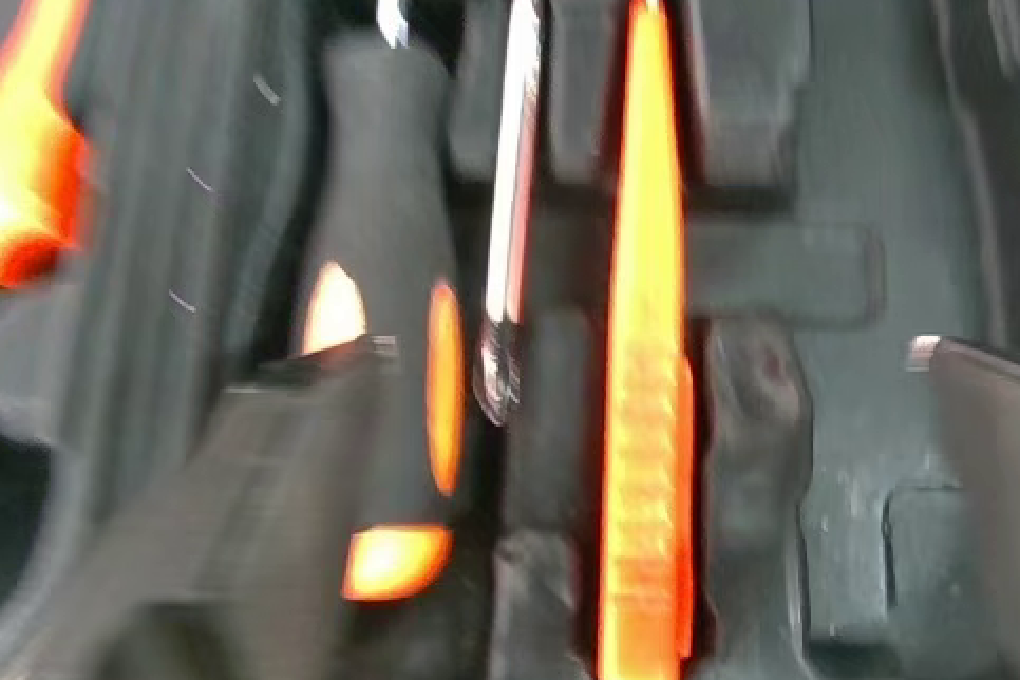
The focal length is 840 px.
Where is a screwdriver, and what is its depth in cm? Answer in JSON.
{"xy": [649, 387], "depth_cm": 11.5}
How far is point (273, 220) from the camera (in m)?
0.126
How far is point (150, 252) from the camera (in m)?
0.119
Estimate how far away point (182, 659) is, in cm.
6.4
